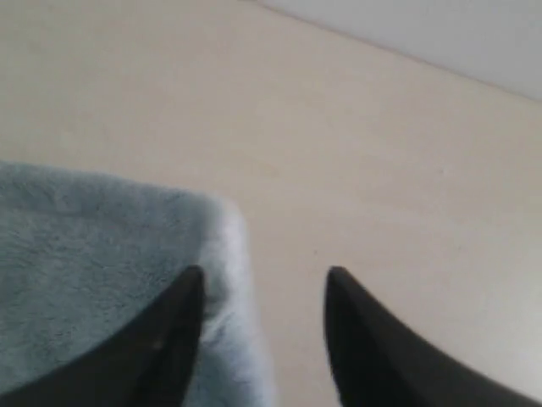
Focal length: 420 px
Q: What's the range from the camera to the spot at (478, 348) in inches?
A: about 11.3 inches
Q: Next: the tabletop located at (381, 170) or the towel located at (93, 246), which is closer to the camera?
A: the towel
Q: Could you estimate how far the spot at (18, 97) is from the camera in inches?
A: about 8.9 inches
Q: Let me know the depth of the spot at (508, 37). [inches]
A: about 11.6 inches
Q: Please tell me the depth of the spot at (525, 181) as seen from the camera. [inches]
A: about 13.0 inches
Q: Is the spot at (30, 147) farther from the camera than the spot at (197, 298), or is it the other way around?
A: the spot at (30, 147)
